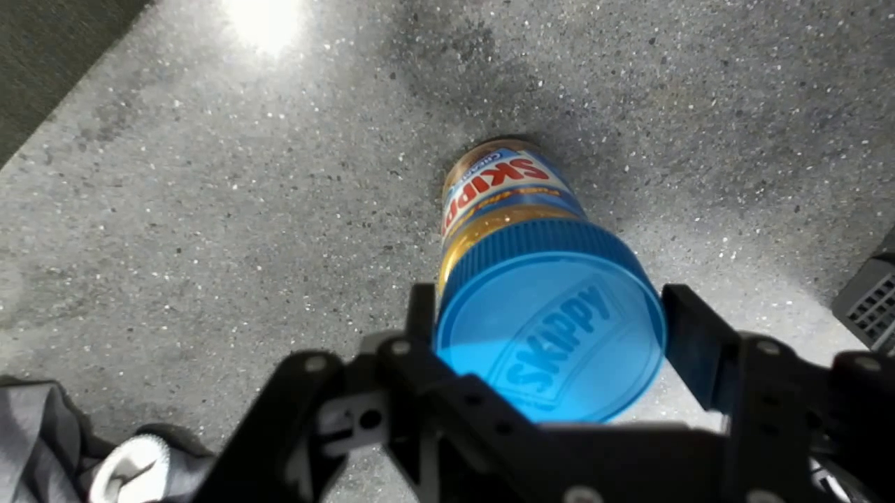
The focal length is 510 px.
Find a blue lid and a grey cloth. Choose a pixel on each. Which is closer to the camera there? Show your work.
Blue lid: pixel (551, 318), depth ≈ 16.3 cm
Grey cloth: pixel (51, 451), depth ≈ 37.7 cm
Comparison: 16.3 < 37.7
Closer: blue lid
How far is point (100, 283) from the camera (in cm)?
33.8
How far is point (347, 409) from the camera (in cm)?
11.2
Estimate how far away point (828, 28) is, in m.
0.279
